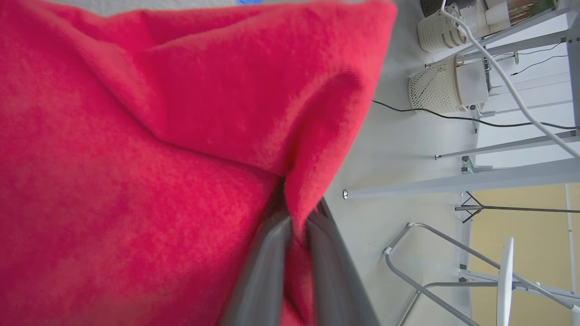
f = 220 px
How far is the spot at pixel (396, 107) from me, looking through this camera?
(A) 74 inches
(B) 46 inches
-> (B) 46 inches
